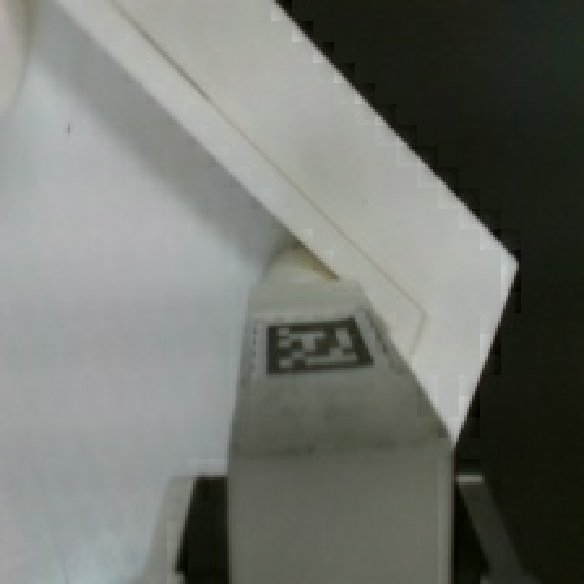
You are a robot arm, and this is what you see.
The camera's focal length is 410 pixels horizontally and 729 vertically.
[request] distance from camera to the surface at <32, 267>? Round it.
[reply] Roughly 5 in
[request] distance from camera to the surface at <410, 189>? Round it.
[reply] Roughly 5 in
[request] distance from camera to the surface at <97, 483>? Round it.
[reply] Roughly 6 in
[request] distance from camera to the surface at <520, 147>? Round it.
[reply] Roughly 6 in
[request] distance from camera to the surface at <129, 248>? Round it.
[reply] Roughly 5 in
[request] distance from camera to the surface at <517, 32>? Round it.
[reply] Roughly 5 in
